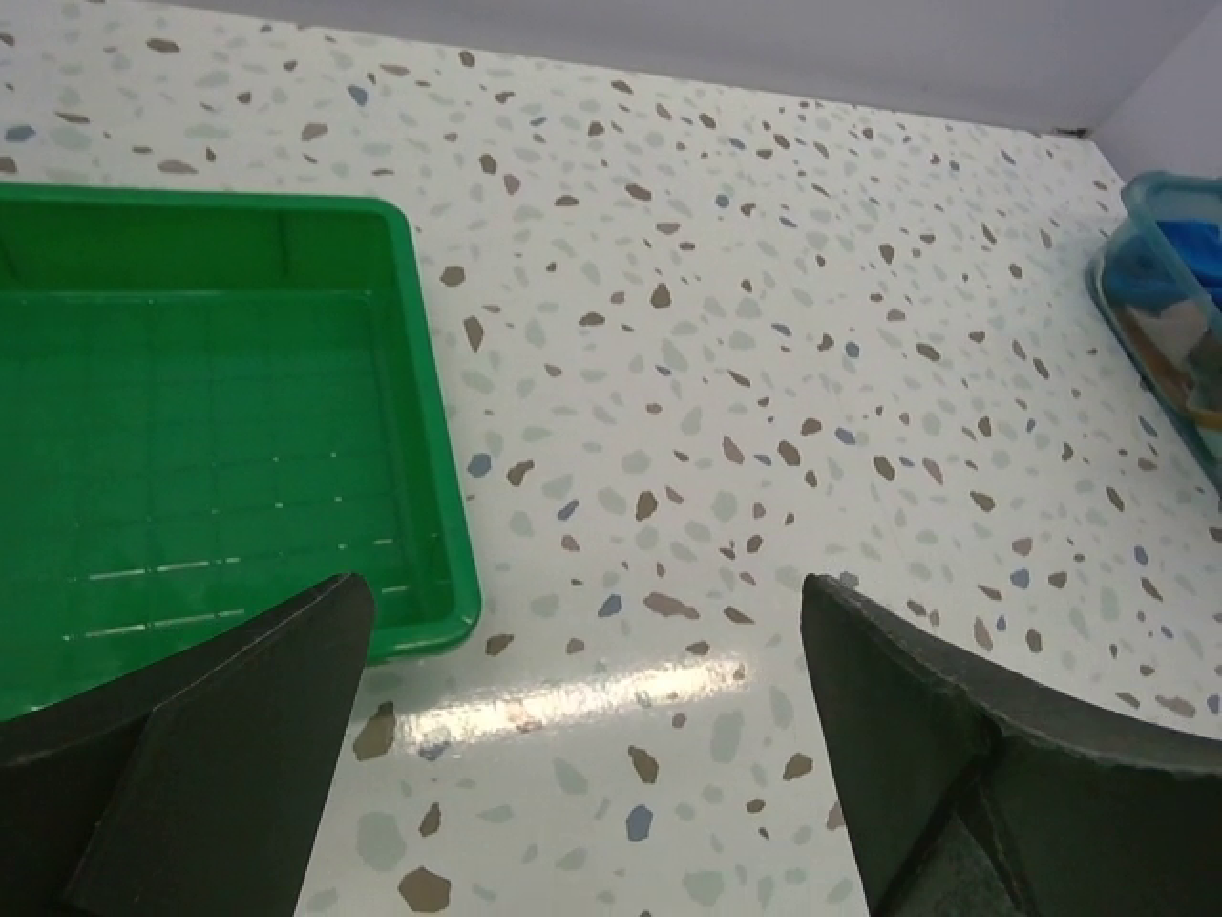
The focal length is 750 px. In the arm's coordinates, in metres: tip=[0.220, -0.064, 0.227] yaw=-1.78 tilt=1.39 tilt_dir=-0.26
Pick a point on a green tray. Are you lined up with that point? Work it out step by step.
Green tray: pixel (222, 421)
Spot straight below the gripper: (460, 766)
Offset right in the picture ~ -0.135 m
Offset up in the picture ~ 0.155 m
Picture right, in the arm's axes = (cos(yaw), sin(yaw)) = (cos(-1.78), sin(-1.78)) = (-0.208, -0.978)
Picture up, in the arm's axes = (-sin(yaw), cos(yaw)) = (0.978, -0.208)
Move = offset right * picture right + offset up * picture up = -0.135 * (-0.208, -0.978) + 0.155 * (0.978, -0.208) = (0.180, 0.100) m
New position = tip + move = (0.220, -0.064) + (0.180, 0.100) = (0.400, 0.036) m
Length of the move = sqrt(0.180**2 + 0.100**2) = 0.206 m
Lined up (within 0.02 m)? 0.206 >= 0.02, so no
